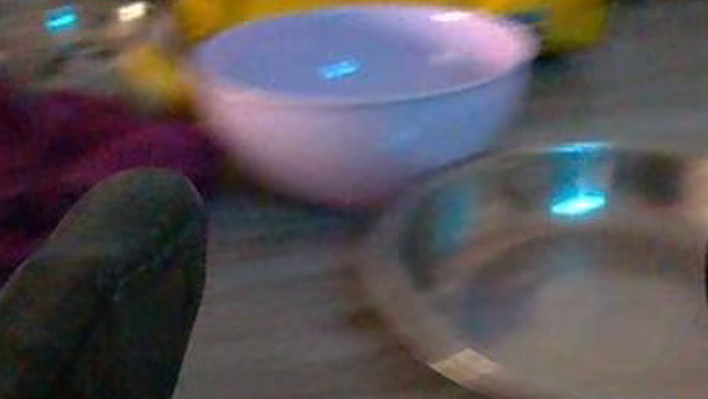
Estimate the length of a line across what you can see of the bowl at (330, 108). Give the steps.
Real size ~ 12.6 cm
Edge pixels: (206, 121), (524, 90)
Size in pixels = sqrt((524 - 206)**2 + (121 - 90)**2) = 320 px
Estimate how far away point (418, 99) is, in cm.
27.4
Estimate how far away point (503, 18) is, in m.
0.46
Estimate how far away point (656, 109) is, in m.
0.43
